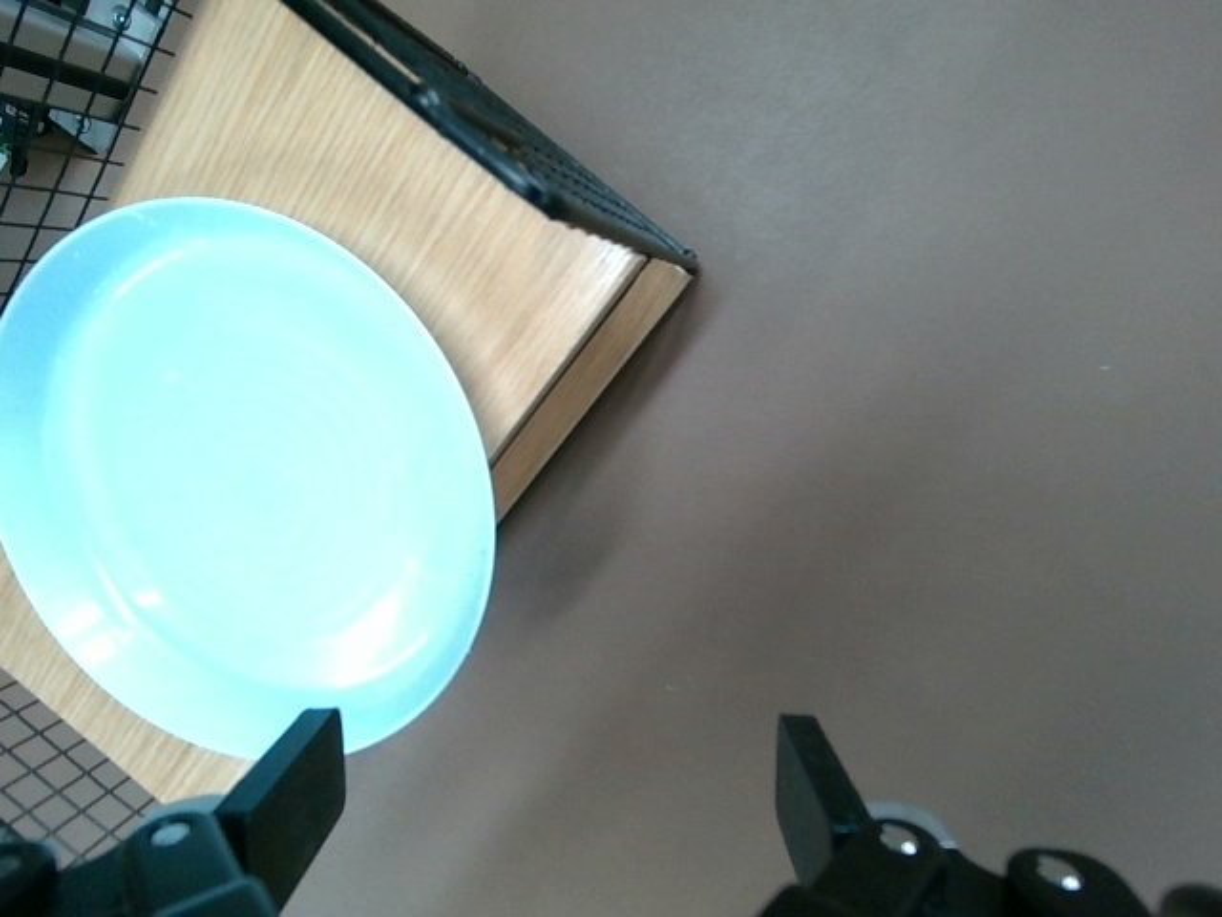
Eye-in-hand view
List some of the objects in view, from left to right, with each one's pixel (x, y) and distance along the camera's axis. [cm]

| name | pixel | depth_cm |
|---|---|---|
| black wire grid | [63, 186] | 42.0 |
| light blue plate | [245, 488] | 25.1 |
| black mesh tray | [510, 176] | 12.5 |
| wooden box | [537, 283] | 21.8 |

